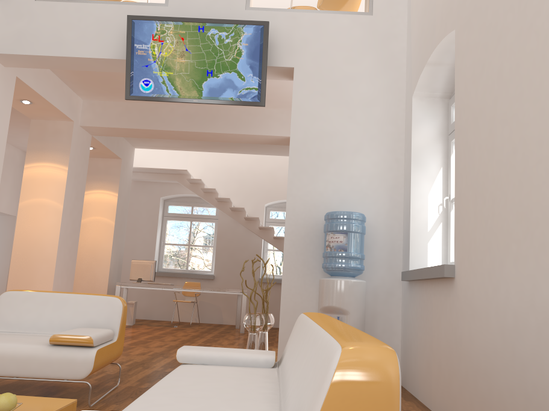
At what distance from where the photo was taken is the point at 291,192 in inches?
203

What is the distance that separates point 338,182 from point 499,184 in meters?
2.50

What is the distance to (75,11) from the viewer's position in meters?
5.52

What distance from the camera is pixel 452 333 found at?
3.38m

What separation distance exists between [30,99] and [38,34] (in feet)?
5.18

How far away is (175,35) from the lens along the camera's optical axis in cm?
521

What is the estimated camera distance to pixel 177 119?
25.8 feet

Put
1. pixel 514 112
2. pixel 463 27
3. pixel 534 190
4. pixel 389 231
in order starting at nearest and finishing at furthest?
pixel 534 190, pixel 514 112, pixel 463 27, pixel 389 231

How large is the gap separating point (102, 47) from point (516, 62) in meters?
4.20

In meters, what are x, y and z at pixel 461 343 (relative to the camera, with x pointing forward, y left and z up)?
(3.20, -1.12, -0.83)

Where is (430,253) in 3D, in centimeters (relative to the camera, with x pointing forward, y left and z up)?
(472, -138, -43)

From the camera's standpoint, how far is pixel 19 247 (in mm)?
7427

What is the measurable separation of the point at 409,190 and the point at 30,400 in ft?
11.4

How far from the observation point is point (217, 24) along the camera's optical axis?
518cm

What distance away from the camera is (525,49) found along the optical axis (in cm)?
249

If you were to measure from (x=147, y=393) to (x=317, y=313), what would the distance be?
106cm

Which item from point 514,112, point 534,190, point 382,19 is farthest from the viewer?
point 382,19

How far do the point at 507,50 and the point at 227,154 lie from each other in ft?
30.9

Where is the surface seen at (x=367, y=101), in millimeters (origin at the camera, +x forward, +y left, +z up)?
(5276, -920, 1027)

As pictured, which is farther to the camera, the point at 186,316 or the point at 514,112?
the point at 186,316

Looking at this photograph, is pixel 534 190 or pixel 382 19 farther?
pixel 382 19

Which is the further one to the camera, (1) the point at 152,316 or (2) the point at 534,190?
(1) the point at 152,316

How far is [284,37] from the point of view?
5411 mm
